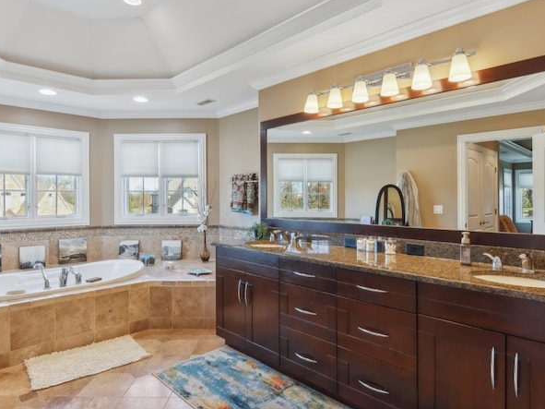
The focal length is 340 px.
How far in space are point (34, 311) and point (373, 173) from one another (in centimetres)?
306

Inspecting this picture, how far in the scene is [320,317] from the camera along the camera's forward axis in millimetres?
2280

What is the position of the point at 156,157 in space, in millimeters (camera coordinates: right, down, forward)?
(-1582, -640, 4572)

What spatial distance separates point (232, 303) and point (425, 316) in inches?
67.6

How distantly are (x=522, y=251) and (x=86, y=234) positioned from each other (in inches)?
180

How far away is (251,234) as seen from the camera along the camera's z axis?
138 inches

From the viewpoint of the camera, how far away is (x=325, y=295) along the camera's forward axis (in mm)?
2242

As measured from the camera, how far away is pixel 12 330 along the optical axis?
9.09 ft

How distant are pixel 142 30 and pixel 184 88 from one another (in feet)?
2.14

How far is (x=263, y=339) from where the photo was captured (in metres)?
2.72

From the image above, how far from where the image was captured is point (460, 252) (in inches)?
82.9

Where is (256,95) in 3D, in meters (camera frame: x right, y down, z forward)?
(-0.18, -1.23, 3.80)

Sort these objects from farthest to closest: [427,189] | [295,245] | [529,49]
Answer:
[295,245] > [427,189] > [529,49]

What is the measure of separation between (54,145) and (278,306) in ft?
11.6

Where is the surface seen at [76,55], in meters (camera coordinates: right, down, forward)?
(-1.99, -1.50, 3.39)

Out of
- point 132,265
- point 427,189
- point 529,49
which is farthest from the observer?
point 132,265

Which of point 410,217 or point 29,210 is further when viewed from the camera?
point 29,210

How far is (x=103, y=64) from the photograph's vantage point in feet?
11.6

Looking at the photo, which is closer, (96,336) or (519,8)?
(519,8)

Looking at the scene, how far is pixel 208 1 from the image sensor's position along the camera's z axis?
2632 mm

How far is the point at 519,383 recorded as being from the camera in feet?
4.93

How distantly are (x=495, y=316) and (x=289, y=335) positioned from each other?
4.54 ft
